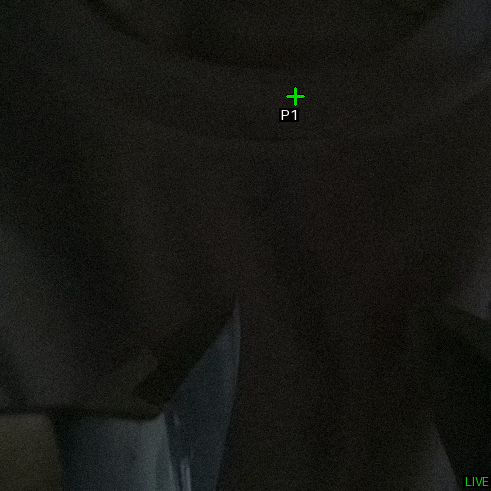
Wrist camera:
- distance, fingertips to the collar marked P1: 66 millimeters
